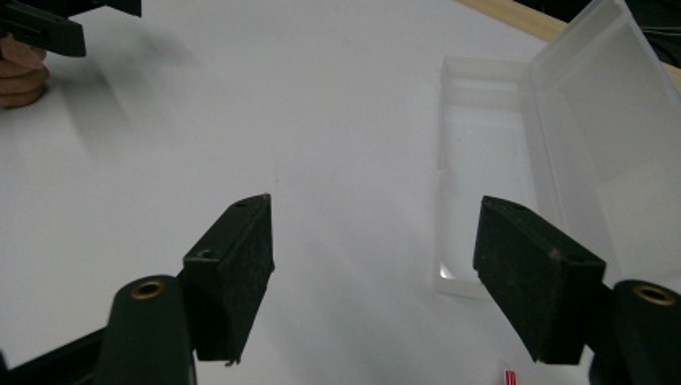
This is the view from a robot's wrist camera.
Q: Does the point at (543, 235) lie beyond 0.03 meters of the camera?
A: yes
Q: How far off is the point at (381, 276) from the point at (426, 87)? Report lengths in meters. Round it. Leave out the unit.
A: 0.19
Q: I want to know how far the point at (403, 50) is from the point at (334, 158). Report lengths in meters. Round it. Leave out the unit.
A: 0.16
Q: How much is the distance from the point at (397, 267) to the point at (18, 186)? Report lengths in meters. Round it. Leave out the unit.
A: 0.29
Q: Given 0.2 meters, is the point at (403, 50) nearer the camera than that?
A: no
Q: Range to the point at (381, 276)? Report lengths in meters. Round it. Leave out the unit.
A: 0.21
Q: Which has the larger distance to the camera, the point at (397, 267) or the point at (334, 158)?
A: point at (334, 158)
